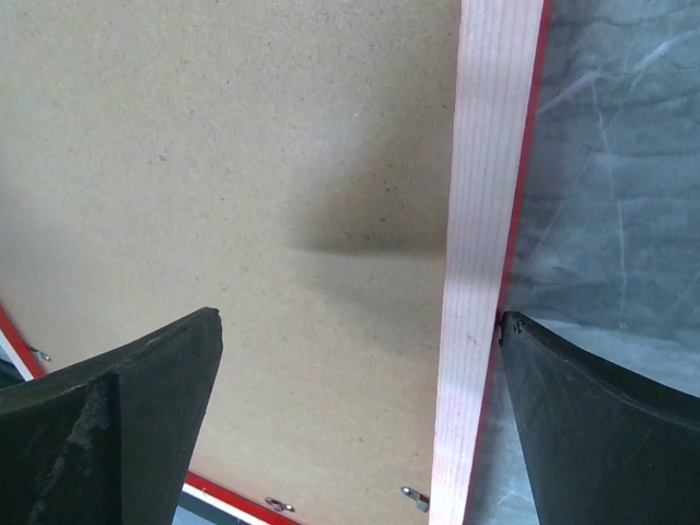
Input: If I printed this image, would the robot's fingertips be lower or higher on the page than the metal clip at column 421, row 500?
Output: higher
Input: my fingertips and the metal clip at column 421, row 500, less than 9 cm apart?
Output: no
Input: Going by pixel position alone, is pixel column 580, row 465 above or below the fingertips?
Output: below
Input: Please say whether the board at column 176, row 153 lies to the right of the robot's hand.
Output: no
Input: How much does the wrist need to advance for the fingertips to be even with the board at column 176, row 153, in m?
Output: 0.059 m
